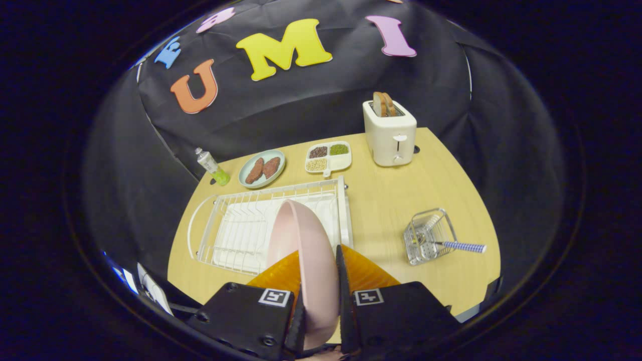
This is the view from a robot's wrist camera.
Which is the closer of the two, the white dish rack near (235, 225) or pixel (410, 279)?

pixel (410, 279)

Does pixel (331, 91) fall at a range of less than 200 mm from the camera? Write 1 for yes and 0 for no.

0

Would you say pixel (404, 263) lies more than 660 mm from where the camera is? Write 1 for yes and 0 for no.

0

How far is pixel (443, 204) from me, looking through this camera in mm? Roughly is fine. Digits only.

345

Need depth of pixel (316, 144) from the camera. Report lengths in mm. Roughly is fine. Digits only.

657

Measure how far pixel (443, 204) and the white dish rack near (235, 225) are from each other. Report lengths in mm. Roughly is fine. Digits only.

604

